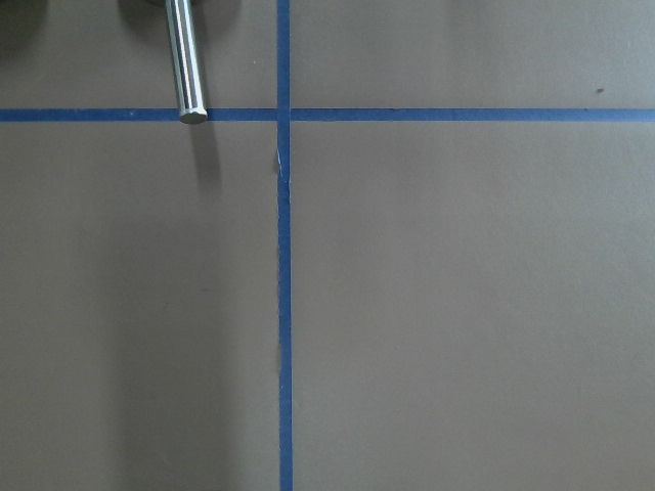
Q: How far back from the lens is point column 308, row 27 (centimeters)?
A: 37.2 cm
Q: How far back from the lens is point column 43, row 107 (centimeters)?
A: 36.4 cm
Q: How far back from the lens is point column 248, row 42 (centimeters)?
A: 37.0 cm
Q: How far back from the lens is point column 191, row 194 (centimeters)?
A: 36.8 cm
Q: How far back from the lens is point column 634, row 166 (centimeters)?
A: 38.2 cm
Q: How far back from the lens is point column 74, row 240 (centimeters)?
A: 36.4 cm
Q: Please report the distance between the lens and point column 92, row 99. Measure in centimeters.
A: 36.5 cm
